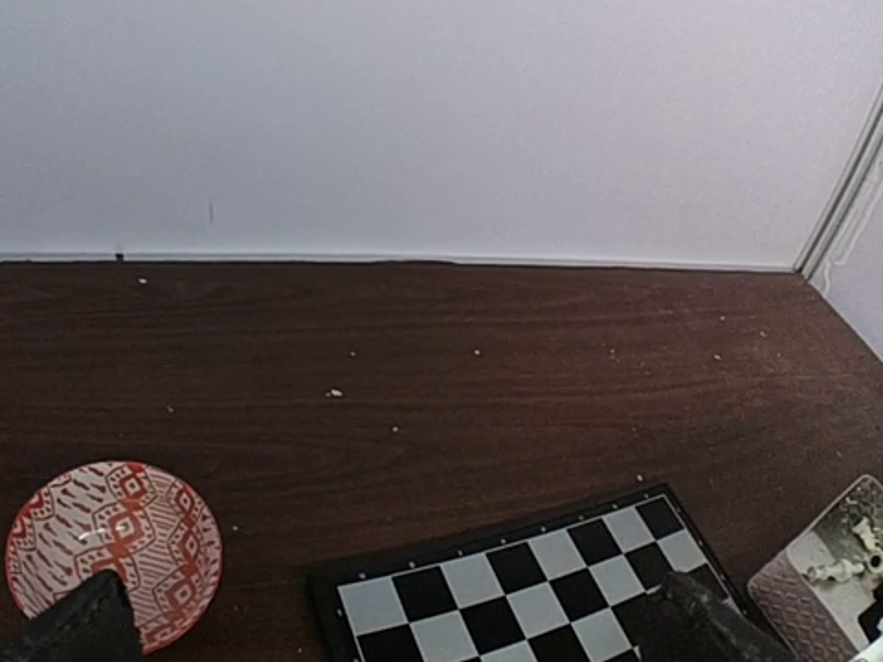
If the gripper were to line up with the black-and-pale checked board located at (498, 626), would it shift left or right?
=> Right.
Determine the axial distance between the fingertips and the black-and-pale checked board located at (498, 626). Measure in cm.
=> 15.2 cm.
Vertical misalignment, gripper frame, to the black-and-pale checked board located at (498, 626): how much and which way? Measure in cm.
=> 22.1 cm down.
